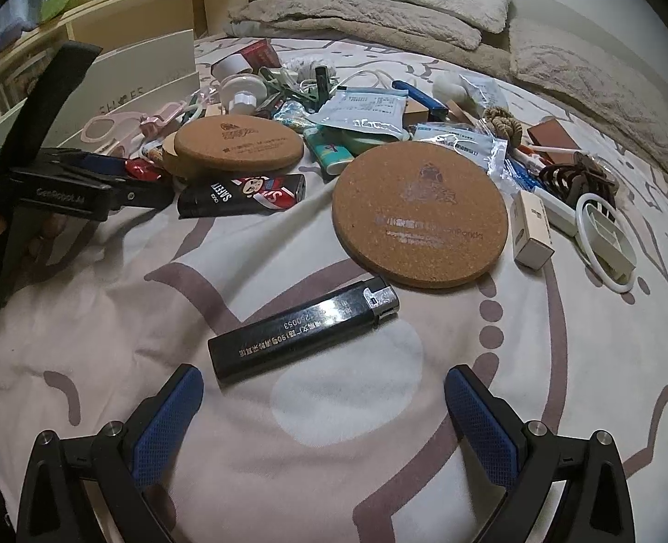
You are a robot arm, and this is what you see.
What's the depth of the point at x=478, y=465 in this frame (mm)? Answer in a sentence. In this image, the depth of the point at x=478, y=465 is roughly 75 mm.
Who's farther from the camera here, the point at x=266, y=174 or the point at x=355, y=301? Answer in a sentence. Of the point at x=266, y=174 and the point at x=355, y=301, the one sitting further away is the point at x=266, y=174.
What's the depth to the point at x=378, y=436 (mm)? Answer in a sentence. In this image, the depth of the point at x=378, y=436 is roughly 85 mm.
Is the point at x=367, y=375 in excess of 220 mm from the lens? No
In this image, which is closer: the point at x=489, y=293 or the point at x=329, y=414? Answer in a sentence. Between the point at x=489, y=293 and the point at x=329, y=414, the lens is nearest to the point at x=329, y=414.
